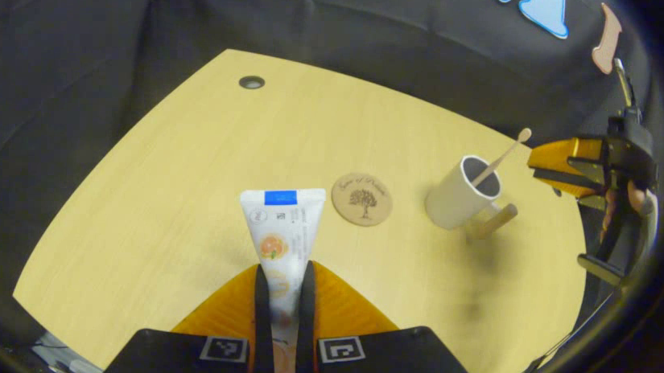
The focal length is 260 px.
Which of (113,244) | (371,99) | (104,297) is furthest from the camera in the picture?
(371,99)

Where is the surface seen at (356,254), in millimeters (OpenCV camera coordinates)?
(36, 105, 335)

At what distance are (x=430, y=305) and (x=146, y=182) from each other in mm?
459

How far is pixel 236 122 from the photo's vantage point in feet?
1.395

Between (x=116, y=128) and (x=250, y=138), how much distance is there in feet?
2.321

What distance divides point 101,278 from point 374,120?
1.946ft

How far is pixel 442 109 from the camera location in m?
0.699

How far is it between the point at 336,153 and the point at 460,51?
1.813ft

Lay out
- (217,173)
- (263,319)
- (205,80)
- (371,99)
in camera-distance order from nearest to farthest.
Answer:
(263,319) < (217,173) < (205,80) < (371,99)

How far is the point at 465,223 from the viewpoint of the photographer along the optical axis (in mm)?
426

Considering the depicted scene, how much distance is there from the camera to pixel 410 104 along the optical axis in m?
0.651

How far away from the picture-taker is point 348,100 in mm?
574

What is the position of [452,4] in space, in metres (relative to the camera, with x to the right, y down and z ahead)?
(0.380, -0.550, 0.479)

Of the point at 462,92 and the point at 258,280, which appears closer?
the point at 258,280

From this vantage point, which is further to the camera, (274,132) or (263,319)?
(274,132)

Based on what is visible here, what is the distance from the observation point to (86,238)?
0.213 m

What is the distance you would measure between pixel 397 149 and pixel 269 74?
0.378 metres

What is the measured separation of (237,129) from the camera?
16.33 inches

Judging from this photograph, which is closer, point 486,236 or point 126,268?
point 126,268

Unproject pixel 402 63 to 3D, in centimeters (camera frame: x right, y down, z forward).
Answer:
(22.9, -40.5, 66.0)

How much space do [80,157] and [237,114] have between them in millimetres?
616

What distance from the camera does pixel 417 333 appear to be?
7.8cm

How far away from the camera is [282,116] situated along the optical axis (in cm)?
47.3
